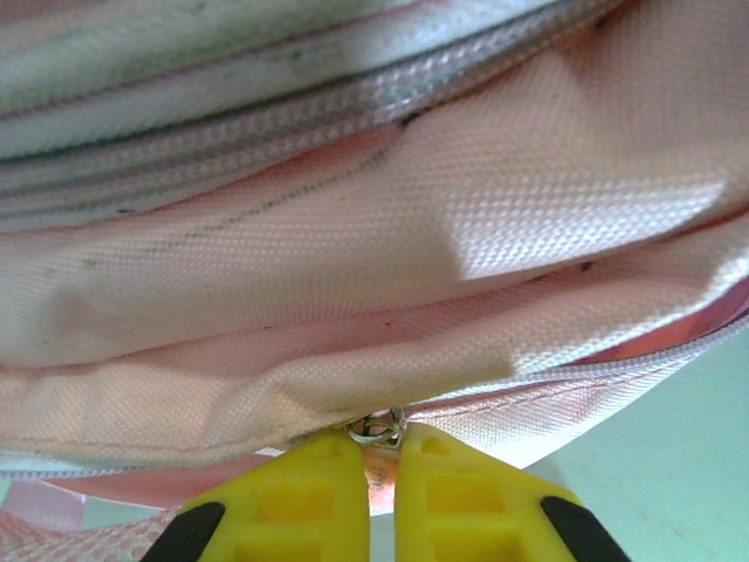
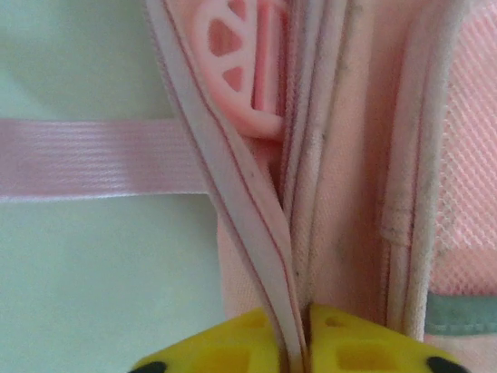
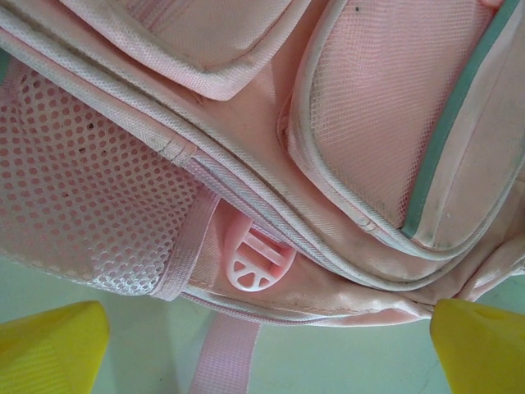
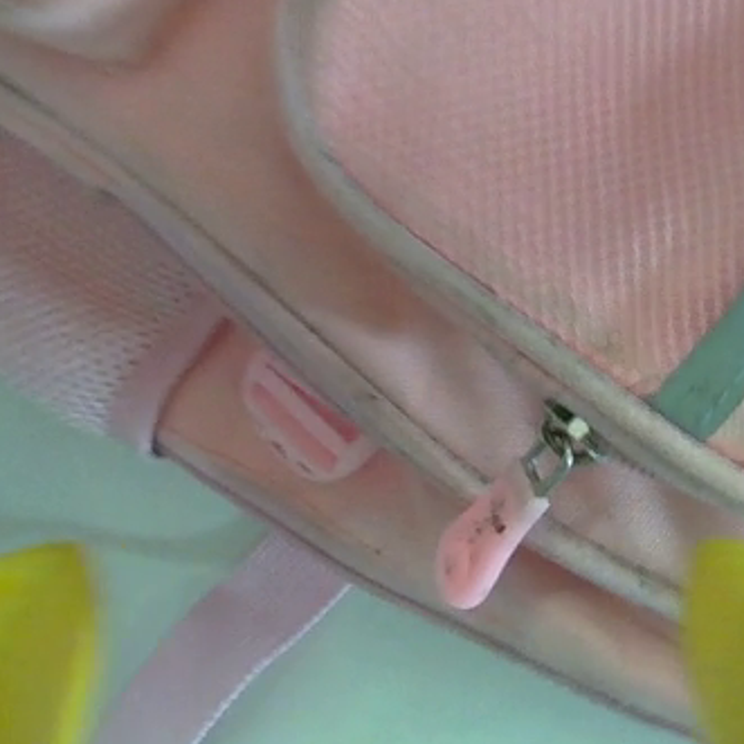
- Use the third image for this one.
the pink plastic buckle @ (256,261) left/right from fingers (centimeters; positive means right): -0.5
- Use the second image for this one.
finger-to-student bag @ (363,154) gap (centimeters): 4.9
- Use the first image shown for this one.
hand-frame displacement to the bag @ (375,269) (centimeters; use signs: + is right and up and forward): (-0.2, 4.3, -0.4)
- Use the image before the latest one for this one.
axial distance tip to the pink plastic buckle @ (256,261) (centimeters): 4.0
